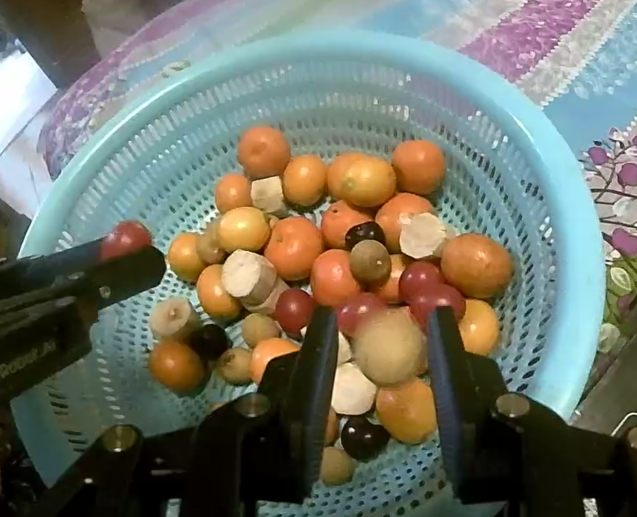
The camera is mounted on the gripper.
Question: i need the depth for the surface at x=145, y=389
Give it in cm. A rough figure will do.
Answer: 29 cm, roughly.

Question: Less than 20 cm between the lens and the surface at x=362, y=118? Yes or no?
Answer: no

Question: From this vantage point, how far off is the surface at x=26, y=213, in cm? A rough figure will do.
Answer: It's 133 cm away.

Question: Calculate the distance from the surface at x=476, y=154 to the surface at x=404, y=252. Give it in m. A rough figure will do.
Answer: 0.08 m or so.

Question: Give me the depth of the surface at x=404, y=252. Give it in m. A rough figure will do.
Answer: Maybe 0.26 m.

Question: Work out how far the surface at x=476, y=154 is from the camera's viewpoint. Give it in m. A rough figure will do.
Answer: 0.26 m.

